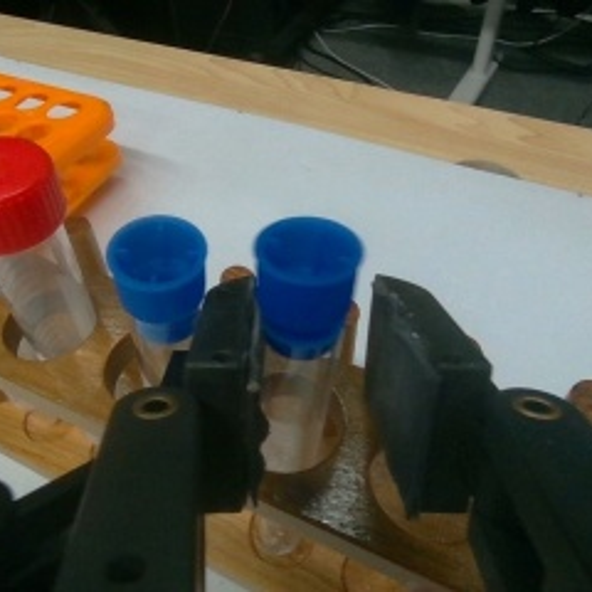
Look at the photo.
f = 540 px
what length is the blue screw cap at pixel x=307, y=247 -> Around 2 centimeters long.
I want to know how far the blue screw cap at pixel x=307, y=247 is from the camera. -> Close to 7 centimeters.
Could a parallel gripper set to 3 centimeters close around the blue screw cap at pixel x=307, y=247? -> Yes
